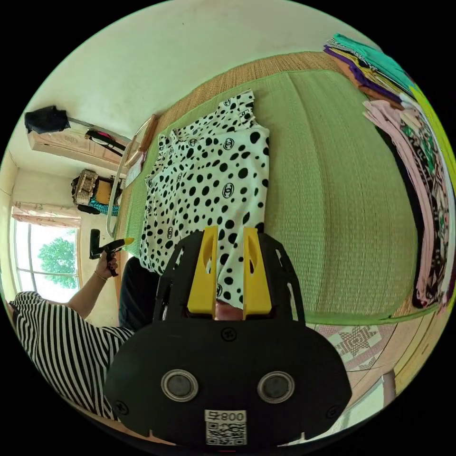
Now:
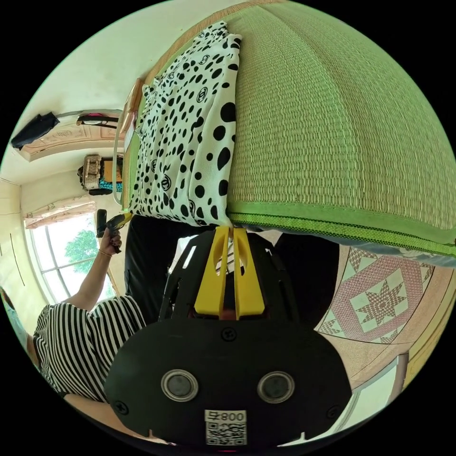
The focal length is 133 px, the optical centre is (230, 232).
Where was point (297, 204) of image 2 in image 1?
hidden
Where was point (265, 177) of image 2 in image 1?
hidden
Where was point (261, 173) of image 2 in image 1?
hidden
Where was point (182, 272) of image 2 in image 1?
on the gripper
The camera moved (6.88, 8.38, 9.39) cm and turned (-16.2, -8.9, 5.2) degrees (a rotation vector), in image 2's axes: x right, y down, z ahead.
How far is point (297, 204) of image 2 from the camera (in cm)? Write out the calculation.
In image 1: hidden, so can't triangulate
Estimated depth ≈ 10.8 cm
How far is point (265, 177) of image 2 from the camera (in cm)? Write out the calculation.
In image 1: hidden, so can't triangulate
Estimated depth ≈ 12.4 cm
